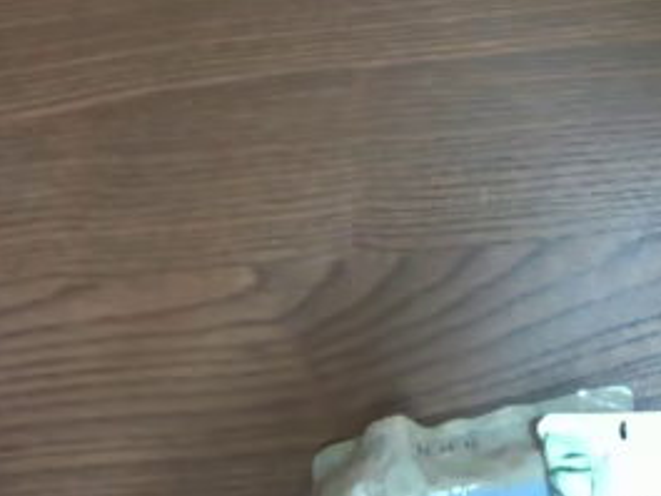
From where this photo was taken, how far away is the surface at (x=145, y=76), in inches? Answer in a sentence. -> Measured from the camera, the surface at (x=145, y=76) is 16.1 inches away.
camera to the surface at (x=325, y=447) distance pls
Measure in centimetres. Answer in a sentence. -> Seen from the camera, the surface at (x=325, y=447) lies at a depth of 36.4 centimetres.
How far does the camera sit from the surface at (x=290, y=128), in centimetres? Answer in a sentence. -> From the viewpoint of this photo, the surface at (x=290, y=128) is 39.0 centimetres away.
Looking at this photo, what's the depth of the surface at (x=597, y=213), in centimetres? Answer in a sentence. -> Measured from the camera, the surface at (x=597, y=213) is 35.3 centimetres away.
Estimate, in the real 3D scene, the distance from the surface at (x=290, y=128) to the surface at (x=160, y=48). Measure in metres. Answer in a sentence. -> A straight line from the surface at (x=290, y=128) to the surface at (x=160, y=48) would be 0.074 metres long.
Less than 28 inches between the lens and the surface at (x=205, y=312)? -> Yes
